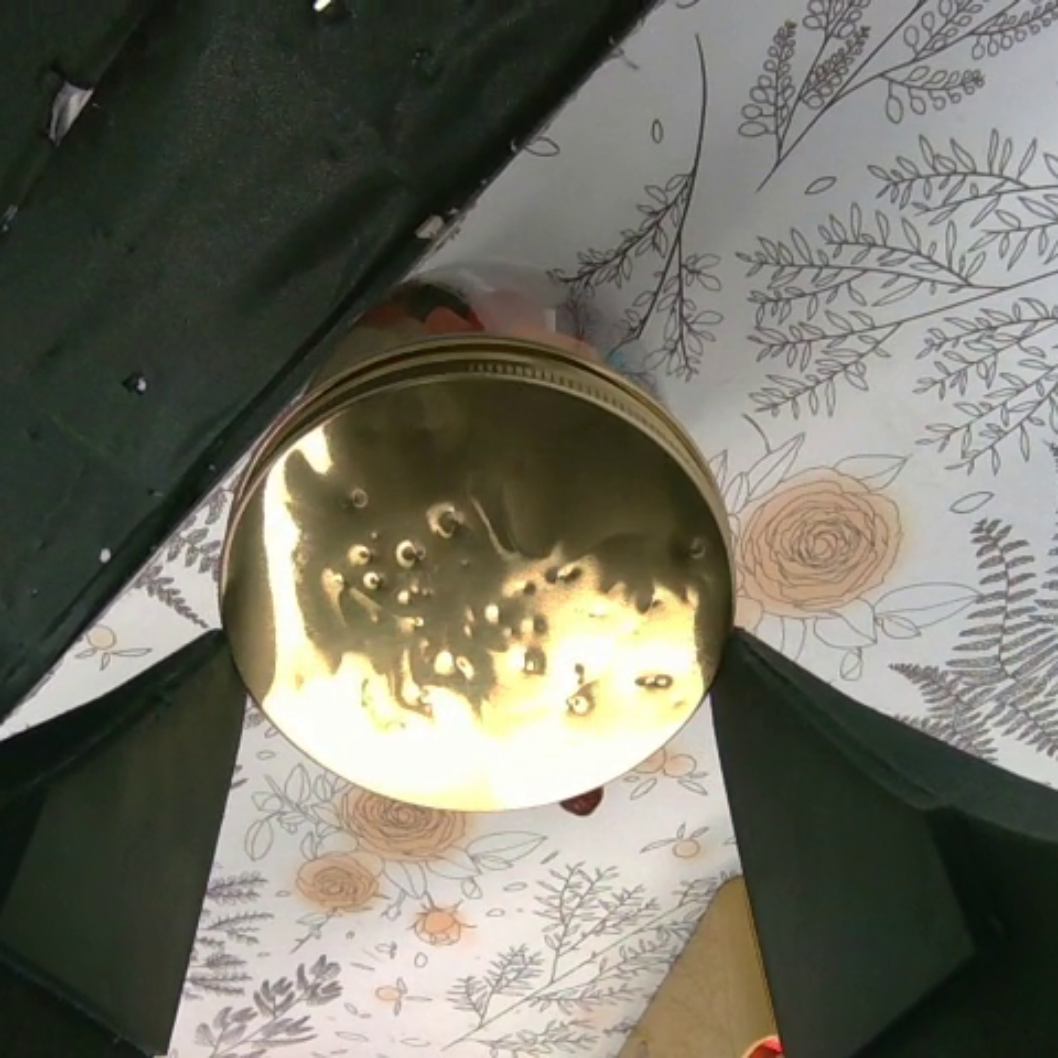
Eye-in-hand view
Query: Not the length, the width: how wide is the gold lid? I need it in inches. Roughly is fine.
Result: Approximately 3 in
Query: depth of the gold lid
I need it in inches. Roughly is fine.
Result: Approximately 5 in
